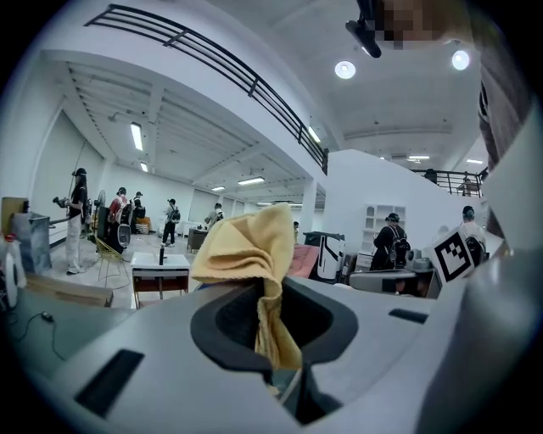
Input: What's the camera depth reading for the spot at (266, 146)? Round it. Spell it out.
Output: two hundred three centimetres
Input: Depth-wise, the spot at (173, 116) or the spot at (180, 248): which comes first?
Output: the spot at (173, 116)
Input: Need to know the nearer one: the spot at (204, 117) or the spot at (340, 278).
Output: the spot at (204, 117)
